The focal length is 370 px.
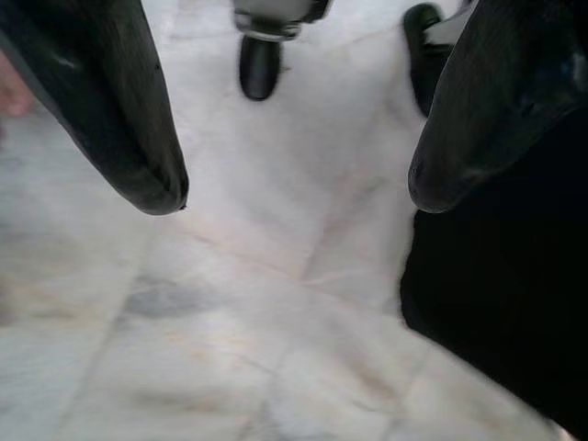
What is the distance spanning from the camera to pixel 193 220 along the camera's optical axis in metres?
0.625

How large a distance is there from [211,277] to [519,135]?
2.058 feet

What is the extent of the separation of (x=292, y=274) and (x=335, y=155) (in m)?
0.226

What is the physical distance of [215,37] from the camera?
566mm

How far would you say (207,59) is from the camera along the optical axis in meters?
0.571

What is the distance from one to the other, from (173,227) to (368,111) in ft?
1.266

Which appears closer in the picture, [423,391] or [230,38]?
[230,38]

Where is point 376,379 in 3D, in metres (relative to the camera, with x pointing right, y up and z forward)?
(0.171, -0.315, 0.761)

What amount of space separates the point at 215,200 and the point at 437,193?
546mm

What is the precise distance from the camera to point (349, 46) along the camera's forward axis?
1.954ft

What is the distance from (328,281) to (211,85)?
39.4 centimetres

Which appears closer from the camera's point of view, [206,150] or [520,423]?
[206,150]

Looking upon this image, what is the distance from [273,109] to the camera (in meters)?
0.604

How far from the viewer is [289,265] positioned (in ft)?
2.202

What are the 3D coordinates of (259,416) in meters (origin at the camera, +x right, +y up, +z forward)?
(-0.068, -0.379, 0.738)

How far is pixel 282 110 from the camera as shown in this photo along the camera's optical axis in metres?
0.606

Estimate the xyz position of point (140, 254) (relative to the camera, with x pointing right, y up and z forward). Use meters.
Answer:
(-0.263, -0.046, 0.631)

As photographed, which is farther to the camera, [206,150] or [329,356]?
[329,356]

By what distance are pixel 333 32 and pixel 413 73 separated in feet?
0.487

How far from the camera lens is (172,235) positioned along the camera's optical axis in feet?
2.060

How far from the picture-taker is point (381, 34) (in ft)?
1.959
